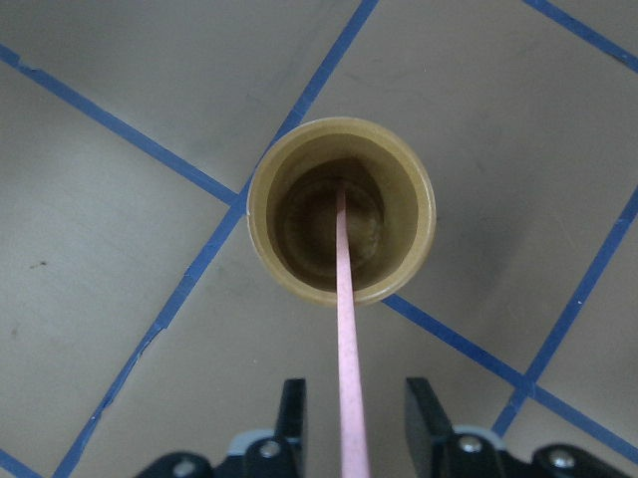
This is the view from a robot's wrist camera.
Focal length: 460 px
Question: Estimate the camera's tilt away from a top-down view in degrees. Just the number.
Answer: 2

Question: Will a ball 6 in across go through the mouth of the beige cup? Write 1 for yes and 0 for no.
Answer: 0

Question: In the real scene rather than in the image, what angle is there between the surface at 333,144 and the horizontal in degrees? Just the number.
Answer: 87

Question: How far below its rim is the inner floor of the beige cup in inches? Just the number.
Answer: 5

